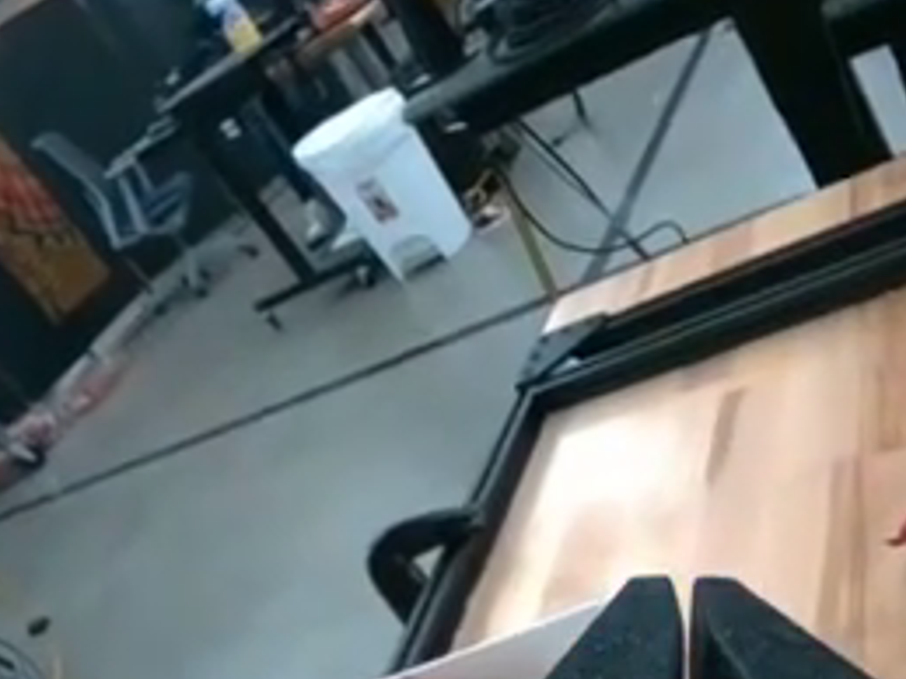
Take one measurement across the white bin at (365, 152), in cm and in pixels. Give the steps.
Physical size ≈ 63.4 cm
Edge pixels: (340, 112), (426, 261)
Apparent size = √((426 - 340)² + (261 - 112)²) = 172 px
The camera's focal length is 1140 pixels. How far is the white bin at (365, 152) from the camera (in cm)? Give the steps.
Depth = focal length · physical size / apparent size = 1140 · 63.4 / 172 = 420.2 cm
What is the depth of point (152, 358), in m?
5.642
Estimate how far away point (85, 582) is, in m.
3.669
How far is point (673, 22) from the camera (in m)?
1.025
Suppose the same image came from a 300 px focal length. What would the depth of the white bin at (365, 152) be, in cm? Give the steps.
Depth = focal length · physical size / apparent size = 300 · 63.4 / 172 = 110.6 cm
